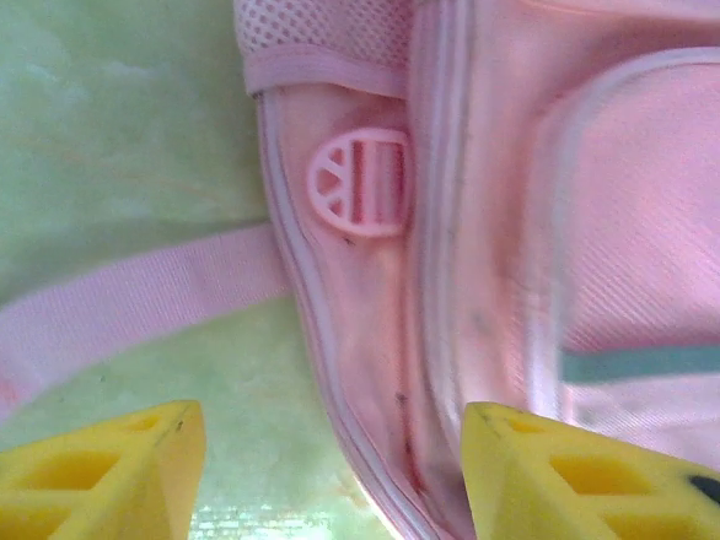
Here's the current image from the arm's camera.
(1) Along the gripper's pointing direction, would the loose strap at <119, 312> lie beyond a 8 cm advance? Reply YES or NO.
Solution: NO
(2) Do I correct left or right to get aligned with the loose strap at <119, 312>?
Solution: left
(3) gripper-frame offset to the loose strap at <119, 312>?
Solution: left 6.8 cm, down 2.0 cm, forward 5.3 cm
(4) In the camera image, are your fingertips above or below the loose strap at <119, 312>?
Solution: below
